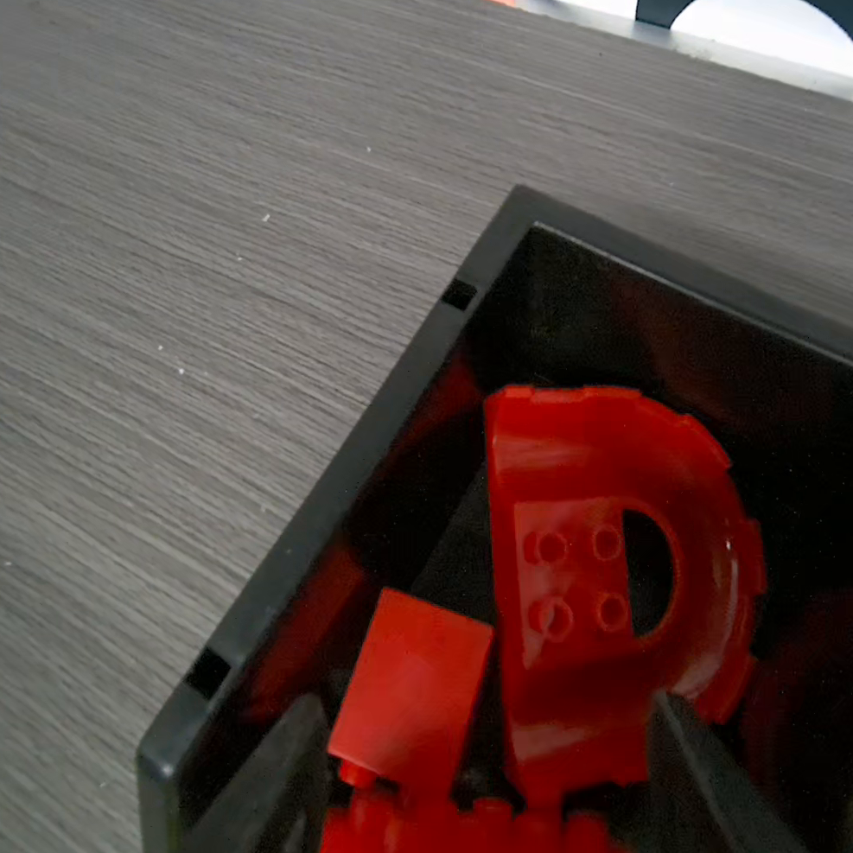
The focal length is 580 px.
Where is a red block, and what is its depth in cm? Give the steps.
Pixel: (416, 683)
Opposite edges: (351, 680), (470, 721)
Apparent span = √((470 - 351)² + (721 - 680)²) = 126 px
Actual span ≈ 2.9 cm
Distance = focal length · actual span / apparent span = 580 · 2.9 / 126 = 13.3 cm
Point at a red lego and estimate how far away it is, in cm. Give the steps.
Pixel: (594, 453)
Opposite edges: (496, 599), (763, 581)
Apparent span = √((763 - 496)² + (599 - 581)²) = 268 px
Actual span ≈ 6.9 cm
Distance = focal length · actual span / apparent span = 580 · 6.9 / 268 = 14.9 cm
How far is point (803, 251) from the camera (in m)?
0.232
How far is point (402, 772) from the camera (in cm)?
12.7
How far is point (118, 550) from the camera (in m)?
0.203
